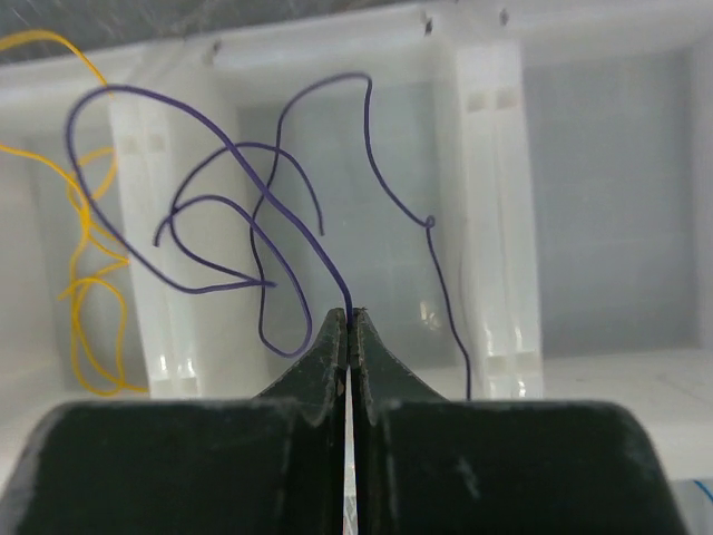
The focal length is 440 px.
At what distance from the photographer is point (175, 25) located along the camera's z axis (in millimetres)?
226

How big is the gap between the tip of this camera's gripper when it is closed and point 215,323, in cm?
5.5

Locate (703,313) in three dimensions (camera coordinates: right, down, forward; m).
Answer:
(0.170, 0.022, 0.210)

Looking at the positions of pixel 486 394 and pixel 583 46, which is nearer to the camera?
pixel 486 394

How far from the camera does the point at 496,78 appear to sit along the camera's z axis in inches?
5.60

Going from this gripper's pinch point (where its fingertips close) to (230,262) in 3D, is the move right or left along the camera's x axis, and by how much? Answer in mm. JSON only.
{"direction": "left", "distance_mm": 53}

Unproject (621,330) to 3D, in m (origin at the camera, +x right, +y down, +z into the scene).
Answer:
(0.135, 0.032, 0.219)

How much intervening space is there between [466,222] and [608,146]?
0.114 m

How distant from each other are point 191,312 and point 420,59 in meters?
0.141

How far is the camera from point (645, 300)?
21.6 cm

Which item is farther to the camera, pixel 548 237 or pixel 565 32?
pixel 548 237

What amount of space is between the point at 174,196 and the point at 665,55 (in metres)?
0.227

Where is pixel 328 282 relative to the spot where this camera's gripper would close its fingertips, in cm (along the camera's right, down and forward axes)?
(-1.2, -1.1, 8.0)

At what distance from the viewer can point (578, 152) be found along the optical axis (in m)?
0.213

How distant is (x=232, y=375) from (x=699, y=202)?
0.229 m

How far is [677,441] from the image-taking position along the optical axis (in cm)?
14.9

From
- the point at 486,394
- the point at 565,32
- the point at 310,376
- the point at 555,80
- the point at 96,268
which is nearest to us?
the point at 310,376

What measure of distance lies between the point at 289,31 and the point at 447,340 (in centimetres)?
16.3

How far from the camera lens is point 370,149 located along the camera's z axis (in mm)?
221

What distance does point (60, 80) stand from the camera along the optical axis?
7.55 inches

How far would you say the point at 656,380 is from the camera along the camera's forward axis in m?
0.183

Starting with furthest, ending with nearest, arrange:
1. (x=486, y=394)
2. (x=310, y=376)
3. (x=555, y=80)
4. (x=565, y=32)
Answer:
(x=555, y=80)
(x=565, y=32)
(x=486, y=394)
(x=310, y=376)

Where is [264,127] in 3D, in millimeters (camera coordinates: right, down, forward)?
(-46, -71, 221)

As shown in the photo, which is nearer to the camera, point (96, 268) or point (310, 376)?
point (310, 376)

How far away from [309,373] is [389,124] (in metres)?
0.160

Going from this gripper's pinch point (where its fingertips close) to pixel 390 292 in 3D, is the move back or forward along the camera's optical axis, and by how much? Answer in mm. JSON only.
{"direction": "forward", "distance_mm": 78}

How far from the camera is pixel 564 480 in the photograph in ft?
0.101
